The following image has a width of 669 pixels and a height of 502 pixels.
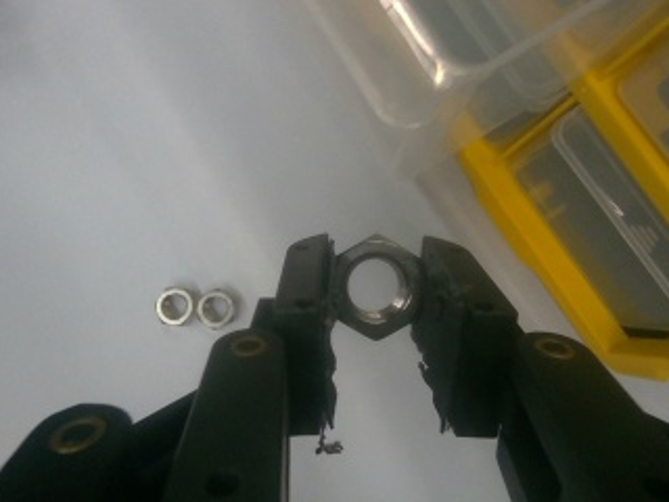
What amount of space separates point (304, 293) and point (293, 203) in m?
0.202

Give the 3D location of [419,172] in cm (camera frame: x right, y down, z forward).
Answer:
(5.3, -4.9, 28.6)

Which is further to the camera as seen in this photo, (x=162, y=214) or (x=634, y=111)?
(x=162, y=214)

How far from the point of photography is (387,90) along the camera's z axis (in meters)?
0.292

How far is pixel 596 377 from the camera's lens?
0.065 meters

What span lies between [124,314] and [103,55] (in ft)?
0.542

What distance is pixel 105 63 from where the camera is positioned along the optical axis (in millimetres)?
285

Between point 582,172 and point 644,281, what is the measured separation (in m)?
0.064

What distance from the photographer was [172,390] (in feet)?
0.853

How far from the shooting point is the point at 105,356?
0.260 metres

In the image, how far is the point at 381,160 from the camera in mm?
286

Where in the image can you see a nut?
[373, 285]

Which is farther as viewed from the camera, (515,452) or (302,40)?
(302,40)

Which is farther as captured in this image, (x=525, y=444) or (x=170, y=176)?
(x=170, y=176)

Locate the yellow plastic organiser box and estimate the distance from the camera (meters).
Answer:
(607,199), 0.189 meters

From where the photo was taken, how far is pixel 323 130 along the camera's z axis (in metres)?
0.287

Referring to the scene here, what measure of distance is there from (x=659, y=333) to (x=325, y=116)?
0.218 meters

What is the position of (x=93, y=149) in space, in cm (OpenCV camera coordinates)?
(-14.9, -6.3, 27.7)

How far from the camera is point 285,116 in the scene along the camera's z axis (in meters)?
0.287
